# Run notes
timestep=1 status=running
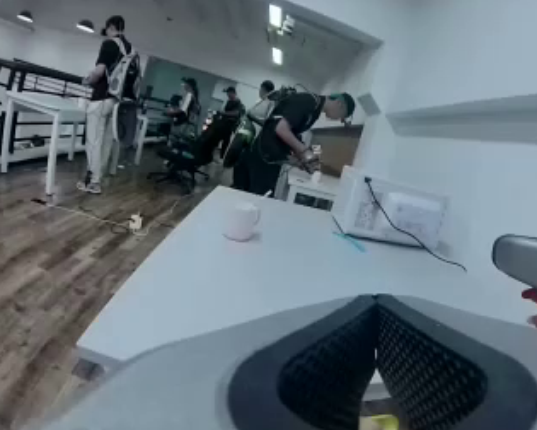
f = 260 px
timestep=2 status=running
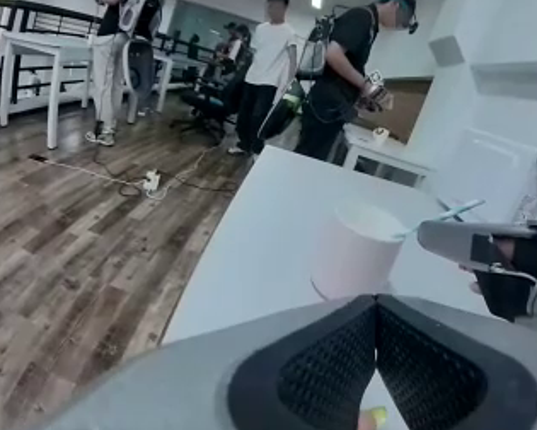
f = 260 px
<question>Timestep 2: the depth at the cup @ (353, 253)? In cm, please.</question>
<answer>23.5 centimetres</answer>
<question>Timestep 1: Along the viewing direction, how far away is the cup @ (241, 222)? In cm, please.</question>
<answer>73.6 centimetres</answer>
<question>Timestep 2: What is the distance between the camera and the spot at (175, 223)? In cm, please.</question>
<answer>158.1 centimetres</answer>
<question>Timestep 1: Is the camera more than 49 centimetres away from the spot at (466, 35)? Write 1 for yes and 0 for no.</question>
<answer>1</answer>
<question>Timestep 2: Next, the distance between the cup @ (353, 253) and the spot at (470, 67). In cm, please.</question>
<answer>174.0 centimetres</answer>
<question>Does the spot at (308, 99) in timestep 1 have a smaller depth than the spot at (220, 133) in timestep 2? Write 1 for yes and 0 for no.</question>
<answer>1</answer>
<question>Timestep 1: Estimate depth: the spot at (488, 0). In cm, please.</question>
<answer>73.9 centimetres</answer>
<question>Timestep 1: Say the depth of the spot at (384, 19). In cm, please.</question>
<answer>169.3 centimetres</answer>
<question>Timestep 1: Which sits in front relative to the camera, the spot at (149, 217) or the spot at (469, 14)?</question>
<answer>the spot at (469, 14)</answer>
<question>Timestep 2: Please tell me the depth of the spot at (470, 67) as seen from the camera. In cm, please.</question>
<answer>110.3 centimetres</answer>
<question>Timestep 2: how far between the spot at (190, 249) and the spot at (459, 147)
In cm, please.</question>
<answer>132.5 centimetres</answer>
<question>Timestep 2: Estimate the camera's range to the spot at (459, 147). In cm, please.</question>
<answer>58.4 centimetres</answer>
